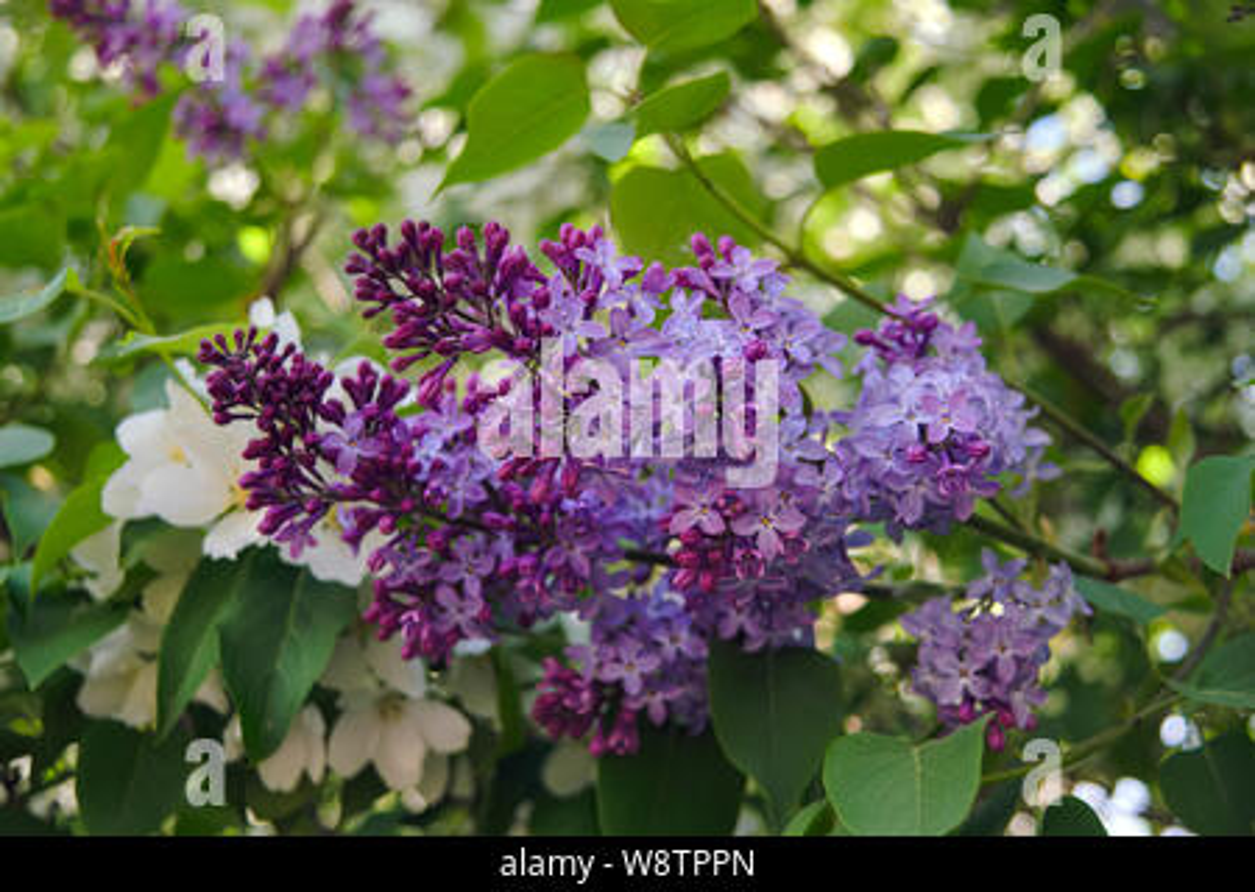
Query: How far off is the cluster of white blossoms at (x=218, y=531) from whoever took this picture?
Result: 449mm
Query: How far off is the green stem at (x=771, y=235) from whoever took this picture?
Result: 461mm
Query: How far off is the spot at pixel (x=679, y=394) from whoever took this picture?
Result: 384mm
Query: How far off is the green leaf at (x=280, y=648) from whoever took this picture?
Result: 440mm
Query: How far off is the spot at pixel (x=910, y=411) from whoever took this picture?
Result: 403mm
